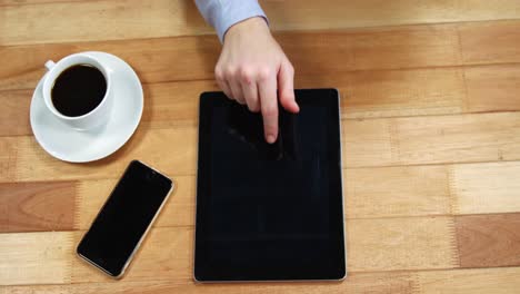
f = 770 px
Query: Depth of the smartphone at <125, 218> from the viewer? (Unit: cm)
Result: 95.9
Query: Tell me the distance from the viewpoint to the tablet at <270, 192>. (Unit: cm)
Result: 95.2
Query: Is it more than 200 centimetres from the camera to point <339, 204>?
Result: No
